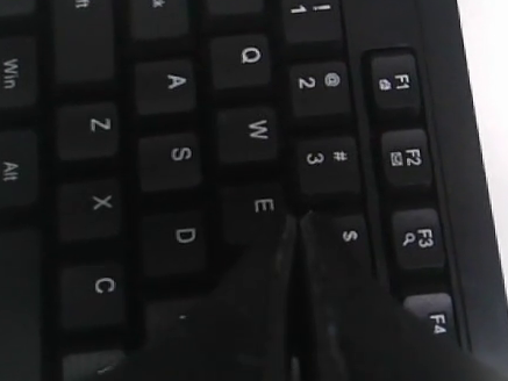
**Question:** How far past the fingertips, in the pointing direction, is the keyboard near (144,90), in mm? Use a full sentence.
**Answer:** In the gripper's forward direction, the gap from the tips to the keyboard near (144,90) measures 34 mm.

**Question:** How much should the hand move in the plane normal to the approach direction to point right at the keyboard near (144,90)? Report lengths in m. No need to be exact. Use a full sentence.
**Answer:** To line the gripper up with the keyboard near (144,90) in its own frame, it should move 0.04 m to the left and 0.03 m up.

